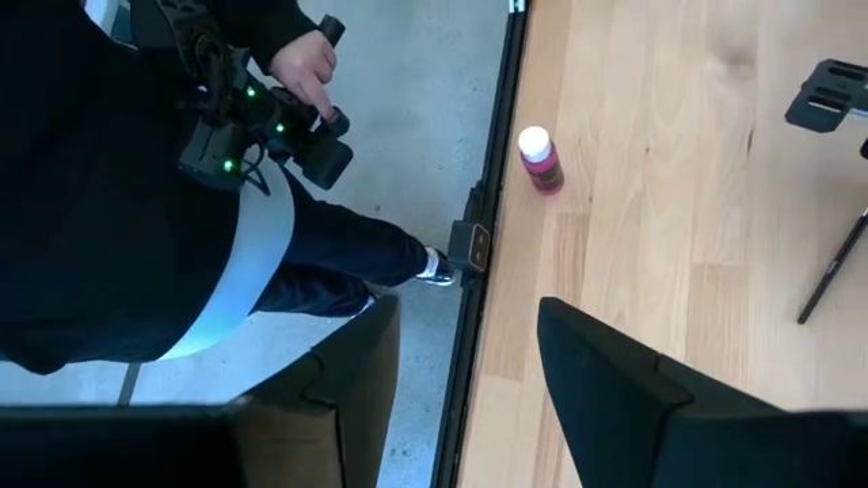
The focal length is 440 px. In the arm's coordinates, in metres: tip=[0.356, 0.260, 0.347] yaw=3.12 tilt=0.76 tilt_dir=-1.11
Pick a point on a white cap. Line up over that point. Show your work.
White cap: pixel (535, 143)
Spot straight below the gripper: (593, 360)
Offset right in the image ≈ -0.024 m
Offset up in the image ≈ 0.186 m
Image right, in the arm's axes = (cos(yaw), sin(yaw)) = (cos(3.12), sin(3.12)) = (-1.000, 0.022)
Image up, in the arm's axes = (-sin(yaw), cos(yaw)) = (-0.022, -1.000)
Move = offset right × image right + offset up × image up = -0.024 × (-1.000, 0.022) + 0.186 × (-0.022, -1.000) = (0.020, -0.187) m
Goal = tip + move = (0.356, 0.260) + (0.020, -0.187) = (0.376, 0.073) m
Length of the move = √(0.020² + (-0.187)²) = 0.188 m
Lined up to begin with (within 0.02 m)? 0.188 ≥ 0.02, so no
